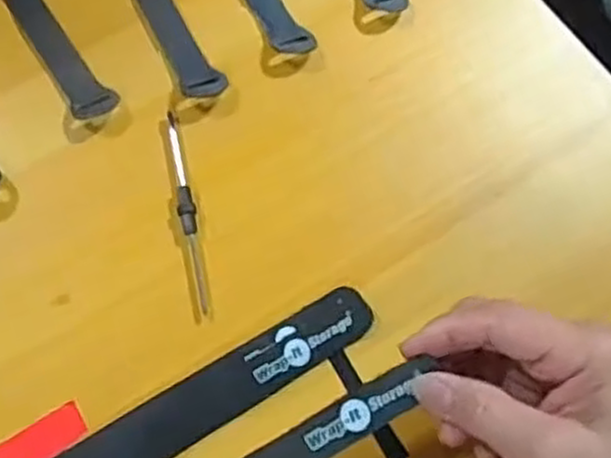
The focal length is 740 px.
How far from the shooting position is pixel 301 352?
15.01 inches

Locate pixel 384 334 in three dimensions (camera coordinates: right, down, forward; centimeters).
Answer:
(3.9, 5.3, 39.1)

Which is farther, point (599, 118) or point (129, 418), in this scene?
point (599, 118)

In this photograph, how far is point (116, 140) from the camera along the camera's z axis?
40.8 cm

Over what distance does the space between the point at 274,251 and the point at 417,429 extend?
0.368 feet

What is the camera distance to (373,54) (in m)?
0.442

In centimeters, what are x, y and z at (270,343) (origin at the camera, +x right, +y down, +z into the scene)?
(-1.9, 5.7, 38.4)

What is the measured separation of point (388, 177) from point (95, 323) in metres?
0.179

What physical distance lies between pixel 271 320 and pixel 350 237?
0.209ft

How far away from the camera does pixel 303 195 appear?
1.367ft

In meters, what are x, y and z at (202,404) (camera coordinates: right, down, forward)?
(-0.051, 0.085, 0.373)

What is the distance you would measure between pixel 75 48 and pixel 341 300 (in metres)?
0.212

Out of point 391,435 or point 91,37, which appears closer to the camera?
point 391,435

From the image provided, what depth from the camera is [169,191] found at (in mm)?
403

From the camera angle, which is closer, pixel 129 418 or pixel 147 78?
pixel 129 418

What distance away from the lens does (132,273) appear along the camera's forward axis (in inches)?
15.31

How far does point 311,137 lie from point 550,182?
133 millimetres

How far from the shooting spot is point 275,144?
42.2 centimetres

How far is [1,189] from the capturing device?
0.390m

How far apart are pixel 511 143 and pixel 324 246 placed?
12.3 centimetres

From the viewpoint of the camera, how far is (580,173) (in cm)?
42.1
